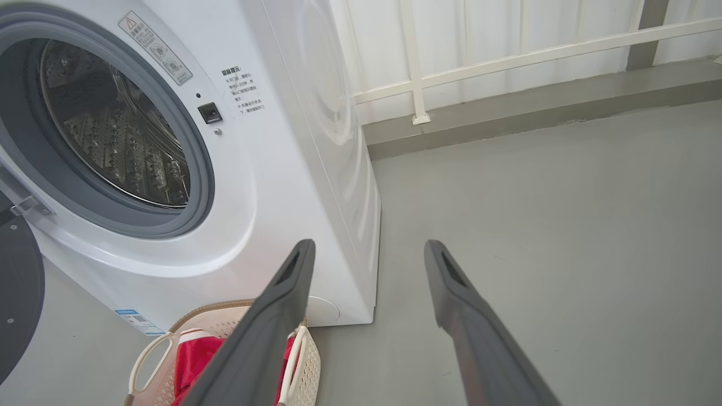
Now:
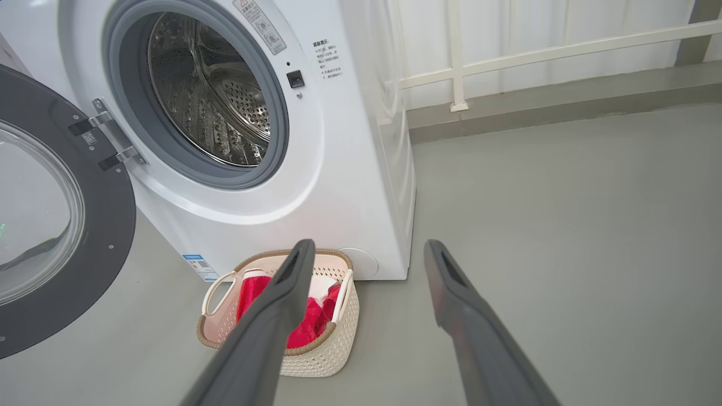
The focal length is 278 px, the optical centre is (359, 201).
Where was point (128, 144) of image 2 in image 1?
[27, 194]
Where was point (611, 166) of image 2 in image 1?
[575, 177]
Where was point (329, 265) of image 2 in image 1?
hidden
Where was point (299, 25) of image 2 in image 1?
[201, 50]
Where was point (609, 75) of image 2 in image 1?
[565, 81]
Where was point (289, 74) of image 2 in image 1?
[200, 108]
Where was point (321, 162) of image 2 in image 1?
[254, 206]
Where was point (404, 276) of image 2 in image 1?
[369, 319]
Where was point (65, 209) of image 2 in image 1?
out of view
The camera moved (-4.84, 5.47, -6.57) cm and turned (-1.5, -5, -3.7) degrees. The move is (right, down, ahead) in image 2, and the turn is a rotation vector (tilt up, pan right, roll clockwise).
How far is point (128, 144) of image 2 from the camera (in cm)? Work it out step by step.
In image 1: (27, 194)
Lens distortion: too large to triangulate
Estimated depth ≈ 54.0 cm
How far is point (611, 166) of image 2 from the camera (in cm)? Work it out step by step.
In image 1: (575, 177)
Lens distortion: too large to triangulate
Estimated depth ≈ 74.1 cm
